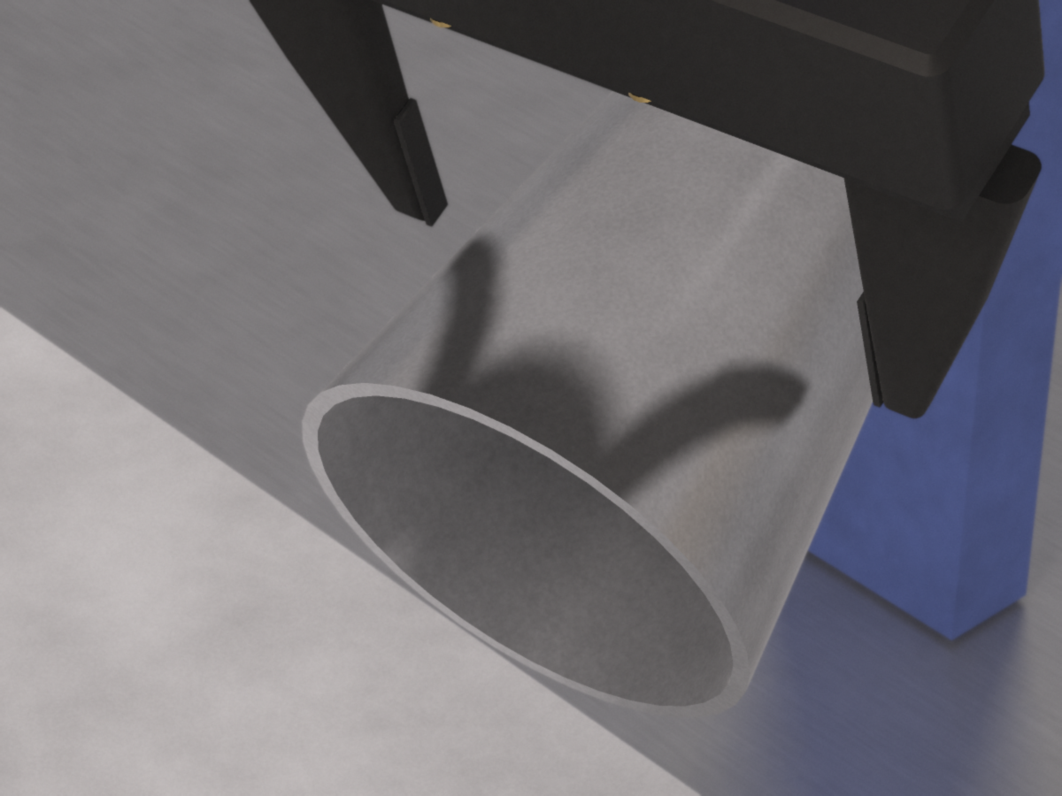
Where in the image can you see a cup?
(635,379)

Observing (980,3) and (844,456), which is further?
(844,456)

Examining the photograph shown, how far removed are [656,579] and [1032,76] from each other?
0.485 feet

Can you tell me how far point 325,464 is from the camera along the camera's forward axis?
1.996 feet

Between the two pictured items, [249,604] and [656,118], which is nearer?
[656,118]

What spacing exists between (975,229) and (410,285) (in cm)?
202.2

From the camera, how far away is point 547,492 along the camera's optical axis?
635 mm

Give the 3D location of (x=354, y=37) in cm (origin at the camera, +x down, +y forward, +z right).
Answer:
(-5.6, 57.8, -2.7)

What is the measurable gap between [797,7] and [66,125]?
2.257m

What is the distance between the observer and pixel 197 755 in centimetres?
96.5

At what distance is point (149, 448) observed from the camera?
1078 mm

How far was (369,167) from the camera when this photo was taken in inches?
24.08

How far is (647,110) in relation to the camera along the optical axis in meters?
0.601

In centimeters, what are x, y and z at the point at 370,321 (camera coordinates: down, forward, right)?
(-5.2, 250.0, -10.8)

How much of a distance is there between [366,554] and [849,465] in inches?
11.92

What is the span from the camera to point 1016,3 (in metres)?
0.493

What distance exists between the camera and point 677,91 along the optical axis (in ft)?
1.695

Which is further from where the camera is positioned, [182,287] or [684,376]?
[182,287]
